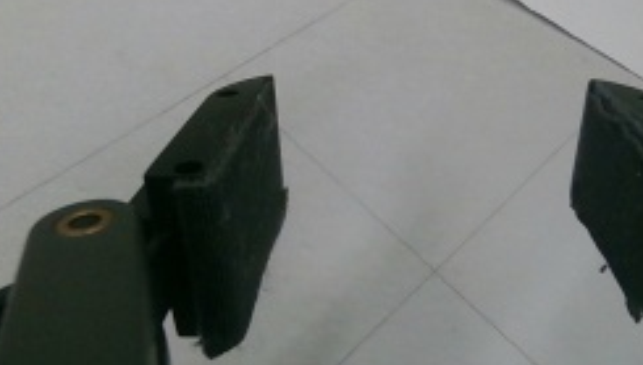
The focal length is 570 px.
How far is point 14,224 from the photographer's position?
0.157 m

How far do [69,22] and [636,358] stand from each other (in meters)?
0.199

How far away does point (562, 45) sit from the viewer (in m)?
0.194

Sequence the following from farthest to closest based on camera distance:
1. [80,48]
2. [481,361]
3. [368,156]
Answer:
[80,48], [368,156], [481,361]

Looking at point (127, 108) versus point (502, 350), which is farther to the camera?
point (127, 108)

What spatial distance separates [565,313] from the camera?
143 millimetres

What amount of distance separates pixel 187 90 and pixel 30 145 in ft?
0.150

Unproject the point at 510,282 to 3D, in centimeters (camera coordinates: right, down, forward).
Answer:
(5.1, 2.7, 14.7)

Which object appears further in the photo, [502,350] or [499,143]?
[499,143]

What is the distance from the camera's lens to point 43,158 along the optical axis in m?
0.168

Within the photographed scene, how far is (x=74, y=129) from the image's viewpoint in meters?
0.174

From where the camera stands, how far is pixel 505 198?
0.529 feet

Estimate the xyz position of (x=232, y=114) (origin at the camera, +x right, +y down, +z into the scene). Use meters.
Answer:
(-0.014, -0.011, 0.097)

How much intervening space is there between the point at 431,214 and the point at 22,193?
11.1cm

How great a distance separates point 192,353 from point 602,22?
179 mm

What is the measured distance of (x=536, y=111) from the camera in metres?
0.178

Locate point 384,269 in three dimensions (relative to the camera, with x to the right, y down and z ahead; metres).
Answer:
(0.017, 0.023, 0.150)

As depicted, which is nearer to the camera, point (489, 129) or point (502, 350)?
point (502, 350)

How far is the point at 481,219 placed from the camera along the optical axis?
0.158 m

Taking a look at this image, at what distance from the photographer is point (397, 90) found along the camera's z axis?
0.598 ft

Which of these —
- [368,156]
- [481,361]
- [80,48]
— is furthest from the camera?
[80,48]

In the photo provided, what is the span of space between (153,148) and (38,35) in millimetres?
62

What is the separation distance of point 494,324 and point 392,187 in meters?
0.047
